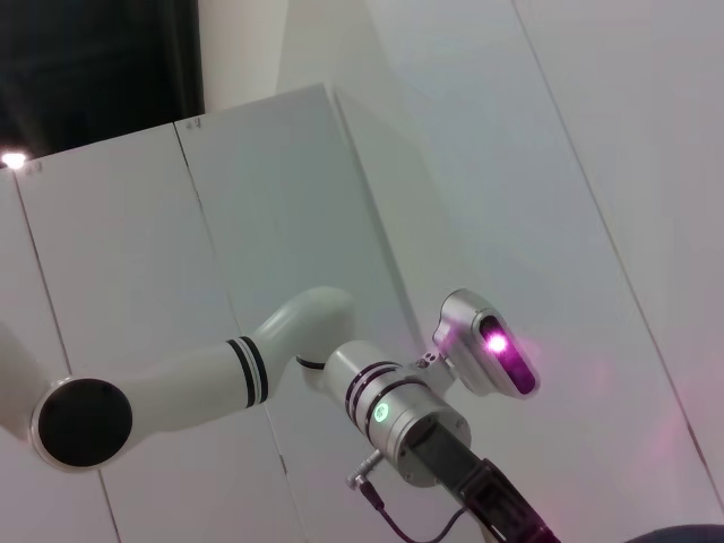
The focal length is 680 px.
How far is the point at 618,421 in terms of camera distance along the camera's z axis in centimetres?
86.0

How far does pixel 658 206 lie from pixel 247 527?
1064mm

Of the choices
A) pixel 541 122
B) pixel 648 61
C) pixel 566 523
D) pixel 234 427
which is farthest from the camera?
pixel 234 427

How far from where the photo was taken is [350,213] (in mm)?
1539

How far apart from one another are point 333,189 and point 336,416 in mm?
503

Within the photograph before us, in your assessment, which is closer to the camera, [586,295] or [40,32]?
[586,295]

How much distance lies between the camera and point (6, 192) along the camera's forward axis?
142.8 cm

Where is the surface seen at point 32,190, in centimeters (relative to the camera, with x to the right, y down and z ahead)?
(-70.2, -17.5, 143.9)

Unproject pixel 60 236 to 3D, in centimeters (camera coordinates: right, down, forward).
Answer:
(-64.0, -7.8, 143.1)

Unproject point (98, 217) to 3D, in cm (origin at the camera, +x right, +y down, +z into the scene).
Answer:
(-56.9, -12.0, 145.0)

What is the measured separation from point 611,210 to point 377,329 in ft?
2.654

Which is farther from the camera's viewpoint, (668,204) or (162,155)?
(162,155)

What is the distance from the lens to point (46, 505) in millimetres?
1327

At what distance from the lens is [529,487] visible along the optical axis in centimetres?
115.4

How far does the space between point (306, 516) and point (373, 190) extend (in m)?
0.699

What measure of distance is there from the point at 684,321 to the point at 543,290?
0.249 meters

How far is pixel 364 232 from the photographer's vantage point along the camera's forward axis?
1.536 meters

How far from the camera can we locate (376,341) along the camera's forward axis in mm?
1498

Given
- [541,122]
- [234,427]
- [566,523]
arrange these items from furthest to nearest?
1. [234,427]
2. [566,523]
3. [541,122]

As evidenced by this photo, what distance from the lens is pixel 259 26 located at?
1.981 meters

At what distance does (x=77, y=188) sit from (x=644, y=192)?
3.842ft

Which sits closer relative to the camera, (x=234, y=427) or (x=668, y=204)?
(x=668, y=204)

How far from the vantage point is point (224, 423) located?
55.83 inches
